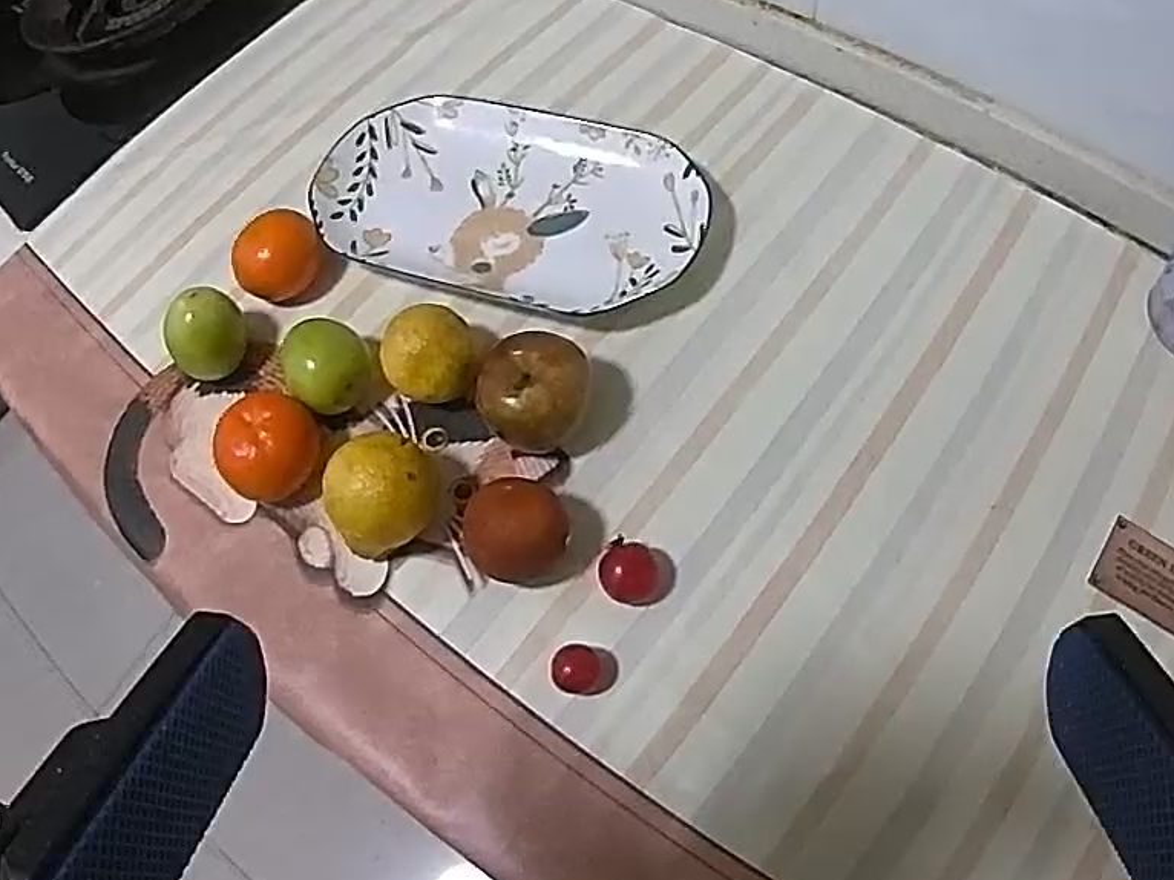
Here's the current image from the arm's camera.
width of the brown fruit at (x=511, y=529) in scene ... 0.056 metres
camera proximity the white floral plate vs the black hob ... the white floral plate
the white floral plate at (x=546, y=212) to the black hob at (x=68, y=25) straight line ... 0.579 metres
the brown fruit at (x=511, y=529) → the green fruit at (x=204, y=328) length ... 0.239 metres
